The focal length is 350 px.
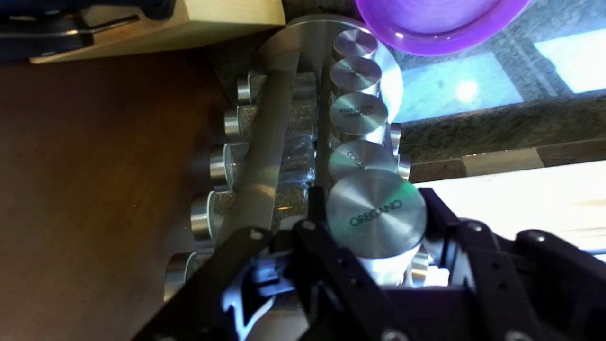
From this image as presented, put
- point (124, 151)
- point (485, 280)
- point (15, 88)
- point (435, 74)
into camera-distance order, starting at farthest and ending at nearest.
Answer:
point (435, 74), point (124, 151), point (15, 88), point (485, 280)

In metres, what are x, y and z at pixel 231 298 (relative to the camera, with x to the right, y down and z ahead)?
(-0.020, 0.034, 0.092)

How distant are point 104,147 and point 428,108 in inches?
15.10

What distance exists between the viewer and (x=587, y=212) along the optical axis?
1.565ft

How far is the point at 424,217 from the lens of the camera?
0.481 feet

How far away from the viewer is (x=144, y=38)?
21.2 cm

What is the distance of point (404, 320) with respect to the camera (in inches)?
2.93

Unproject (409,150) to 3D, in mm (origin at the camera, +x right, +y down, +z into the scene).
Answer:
(157, -31, 523)

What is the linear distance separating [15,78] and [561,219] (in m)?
0.62

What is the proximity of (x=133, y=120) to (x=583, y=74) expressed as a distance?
1.646 feet

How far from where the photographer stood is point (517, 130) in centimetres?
48.2

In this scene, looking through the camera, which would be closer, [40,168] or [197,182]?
[40,168]

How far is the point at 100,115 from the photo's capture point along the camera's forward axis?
26.5 centimetres

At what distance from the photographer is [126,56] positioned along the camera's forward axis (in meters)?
0.30

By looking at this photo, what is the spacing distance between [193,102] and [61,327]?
25.3 cm

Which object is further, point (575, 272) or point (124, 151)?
point (124, 151)

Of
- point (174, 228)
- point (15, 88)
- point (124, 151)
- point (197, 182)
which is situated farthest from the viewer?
point (197, 182)

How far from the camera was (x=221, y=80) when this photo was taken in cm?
46.2

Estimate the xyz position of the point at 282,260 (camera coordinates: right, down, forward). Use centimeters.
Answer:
(-0.7, 3.0, 11.6)

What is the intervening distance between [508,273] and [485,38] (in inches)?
14.04

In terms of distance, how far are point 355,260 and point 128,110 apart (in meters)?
0.27

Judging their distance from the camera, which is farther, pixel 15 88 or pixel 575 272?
pixel 15 88

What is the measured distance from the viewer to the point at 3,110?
0.656 feet
